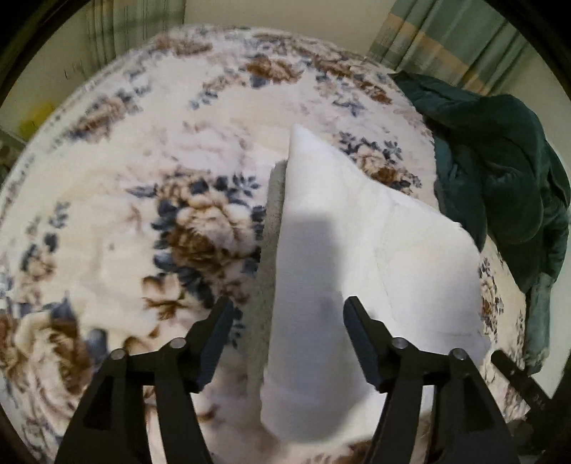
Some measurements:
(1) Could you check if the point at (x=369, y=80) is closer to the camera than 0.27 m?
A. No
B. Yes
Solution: A
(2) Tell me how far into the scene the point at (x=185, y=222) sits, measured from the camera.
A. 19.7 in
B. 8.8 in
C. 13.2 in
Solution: B
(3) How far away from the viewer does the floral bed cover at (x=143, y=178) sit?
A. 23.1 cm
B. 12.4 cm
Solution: A
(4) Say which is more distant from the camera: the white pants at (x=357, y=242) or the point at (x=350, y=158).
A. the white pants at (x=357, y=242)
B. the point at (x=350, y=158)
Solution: B
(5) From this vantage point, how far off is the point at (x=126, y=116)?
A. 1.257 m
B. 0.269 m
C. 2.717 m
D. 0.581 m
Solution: B
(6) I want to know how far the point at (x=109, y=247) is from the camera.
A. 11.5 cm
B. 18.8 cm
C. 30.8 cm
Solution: B
